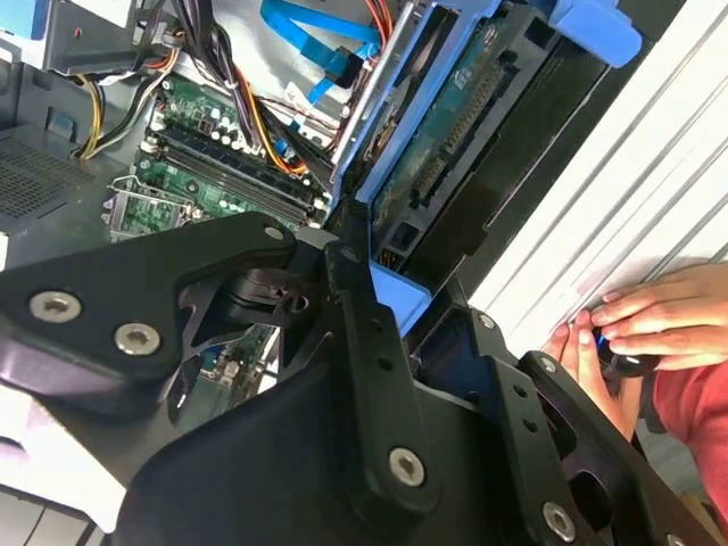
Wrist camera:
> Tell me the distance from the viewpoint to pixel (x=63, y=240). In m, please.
0.343 m
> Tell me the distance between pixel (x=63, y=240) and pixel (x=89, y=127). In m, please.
0.110 m
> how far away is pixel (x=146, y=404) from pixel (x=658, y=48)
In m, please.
0.439 m
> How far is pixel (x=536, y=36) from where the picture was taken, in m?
0.111 m
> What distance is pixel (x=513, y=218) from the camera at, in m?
0.238 m
